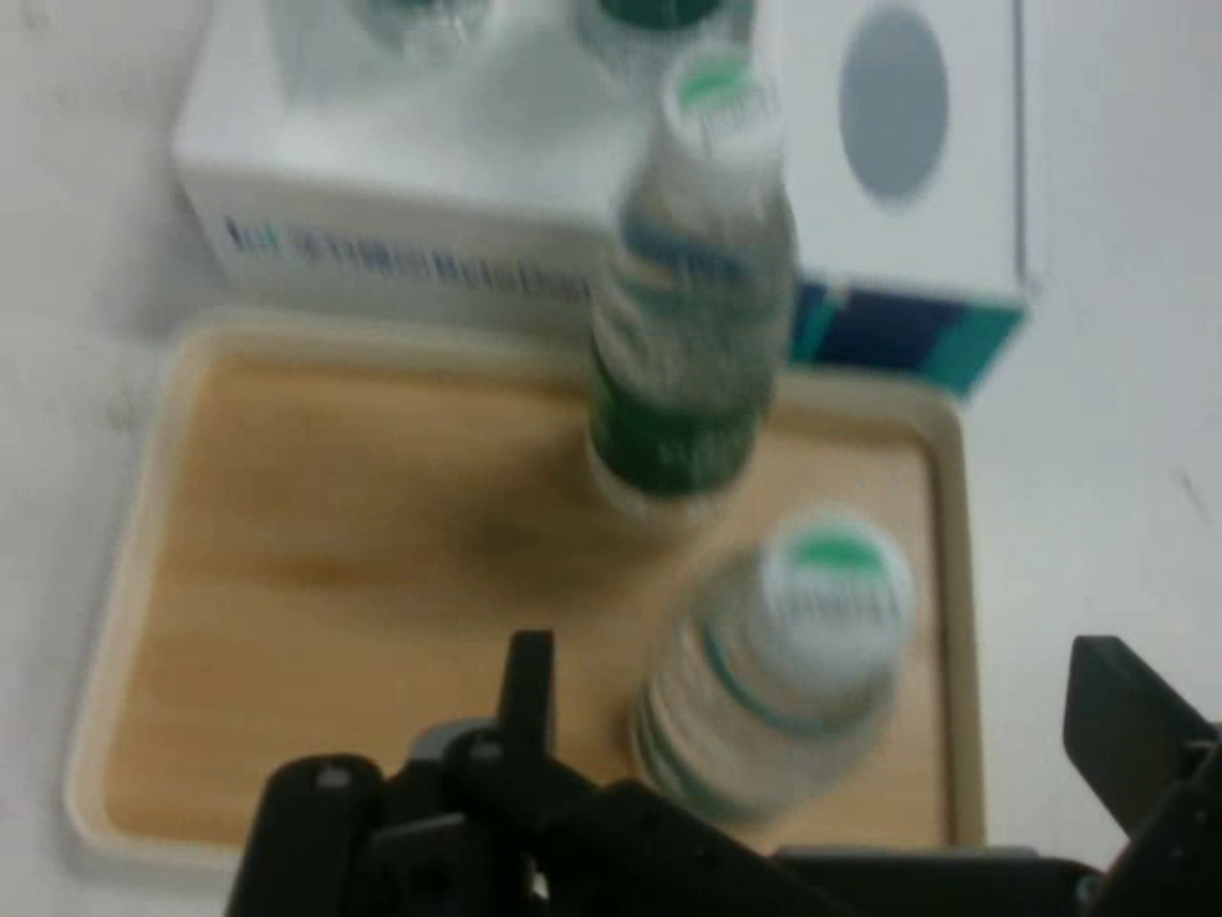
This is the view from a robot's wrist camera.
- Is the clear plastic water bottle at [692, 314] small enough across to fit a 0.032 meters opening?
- No
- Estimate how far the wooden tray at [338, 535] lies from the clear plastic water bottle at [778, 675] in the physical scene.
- 0.225 meters
